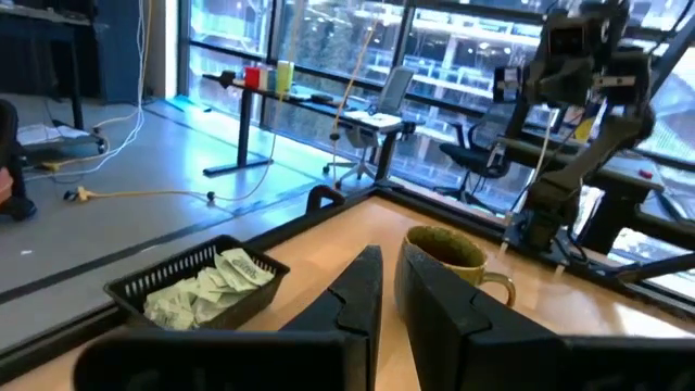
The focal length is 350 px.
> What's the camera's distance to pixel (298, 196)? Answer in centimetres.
288.2 centimetres
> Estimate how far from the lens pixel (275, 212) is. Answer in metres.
2.535 metres
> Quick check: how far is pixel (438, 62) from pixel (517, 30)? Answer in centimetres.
71.5 centimetres
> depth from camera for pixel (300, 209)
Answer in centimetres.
267.2 centimetres
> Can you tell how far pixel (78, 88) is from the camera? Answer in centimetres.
286.1 centimetres
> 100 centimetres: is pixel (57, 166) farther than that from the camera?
yep
